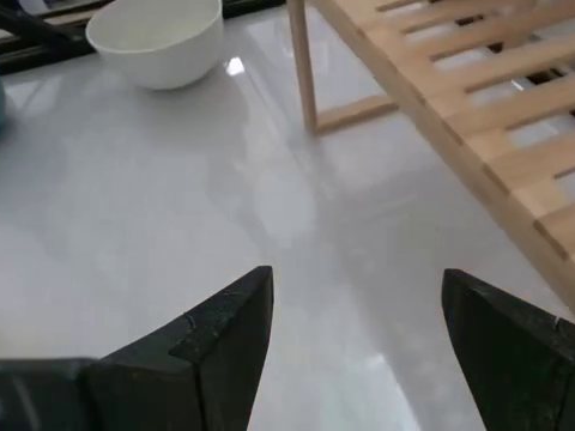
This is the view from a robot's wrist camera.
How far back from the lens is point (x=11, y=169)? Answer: Looks like 17.5 in.
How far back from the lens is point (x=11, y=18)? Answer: Looks like 21.0 in.
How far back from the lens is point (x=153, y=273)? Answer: Looks like 13.2 in.
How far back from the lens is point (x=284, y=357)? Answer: Looks like 10.8 in.
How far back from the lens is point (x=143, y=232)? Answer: Looks like 14.4 in.
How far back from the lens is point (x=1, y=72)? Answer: Looks like 22.4 in.
